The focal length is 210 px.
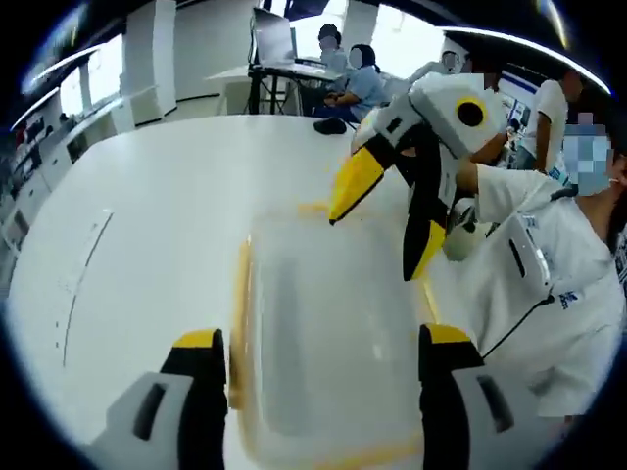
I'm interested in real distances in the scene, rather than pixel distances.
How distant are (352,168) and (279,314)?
5.94 inches

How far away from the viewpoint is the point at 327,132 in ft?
1.581

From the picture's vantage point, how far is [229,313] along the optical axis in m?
0.181

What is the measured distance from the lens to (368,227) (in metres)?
0.286

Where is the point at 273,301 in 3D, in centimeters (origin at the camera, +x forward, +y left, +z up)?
(19.9, 4.6, -6.8)

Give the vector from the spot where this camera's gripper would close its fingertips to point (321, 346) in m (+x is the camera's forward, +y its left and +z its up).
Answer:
(0.050, -0.005, -0.055)

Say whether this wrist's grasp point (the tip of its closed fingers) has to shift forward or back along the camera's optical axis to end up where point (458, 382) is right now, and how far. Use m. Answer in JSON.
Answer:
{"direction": "back", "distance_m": 0.077}

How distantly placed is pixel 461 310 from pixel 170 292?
1.167 feet

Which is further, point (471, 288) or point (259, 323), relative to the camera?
point (471, 288)

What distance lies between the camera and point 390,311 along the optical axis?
20.6cm

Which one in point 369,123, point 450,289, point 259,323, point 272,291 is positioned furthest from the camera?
point 450,289

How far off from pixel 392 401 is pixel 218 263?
0.236m

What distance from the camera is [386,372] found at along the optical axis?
0.525ft

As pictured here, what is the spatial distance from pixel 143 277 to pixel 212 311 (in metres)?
0.110

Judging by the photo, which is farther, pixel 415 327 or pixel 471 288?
pixel 471 288

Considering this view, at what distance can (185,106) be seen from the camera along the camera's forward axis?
297.8 centimetres

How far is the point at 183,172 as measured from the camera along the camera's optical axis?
1.045ft

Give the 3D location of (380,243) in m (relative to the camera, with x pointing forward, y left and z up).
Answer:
(0.270, -0.083, -0.012)

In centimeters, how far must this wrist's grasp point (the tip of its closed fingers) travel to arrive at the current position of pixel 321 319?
7.7

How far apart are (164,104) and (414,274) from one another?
4503 millimetres

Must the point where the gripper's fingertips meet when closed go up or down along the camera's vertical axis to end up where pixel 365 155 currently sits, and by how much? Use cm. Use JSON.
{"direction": "up", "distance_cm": 9.8}

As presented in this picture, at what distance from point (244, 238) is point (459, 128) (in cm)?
25.7

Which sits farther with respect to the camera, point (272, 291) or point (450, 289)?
point (450, 289)

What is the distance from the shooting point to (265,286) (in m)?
0.208

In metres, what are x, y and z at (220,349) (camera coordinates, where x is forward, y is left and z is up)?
(0.089, 0.052, -0.061)

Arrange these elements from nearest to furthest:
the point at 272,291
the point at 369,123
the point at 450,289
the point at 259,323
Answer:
the point at 369,123
the point at 259,323
the point at 272,291
the point at 450,289

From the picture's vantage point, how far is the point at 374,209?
0.315 m
